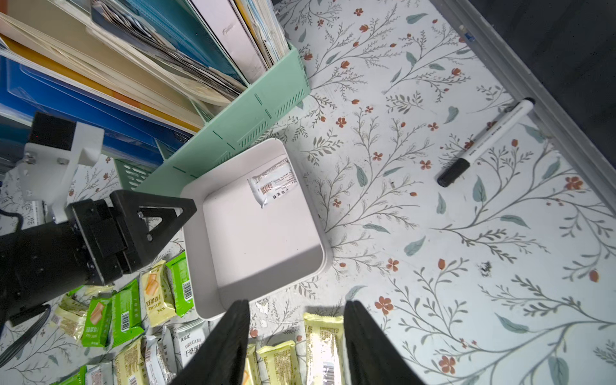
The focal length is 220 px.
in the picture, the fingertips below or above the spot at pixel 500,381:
above
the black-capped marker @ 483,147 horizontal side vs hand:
right
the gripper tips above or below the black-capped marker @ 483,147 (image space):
below
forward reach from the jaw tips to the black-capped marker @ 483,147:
20.2 centimetres
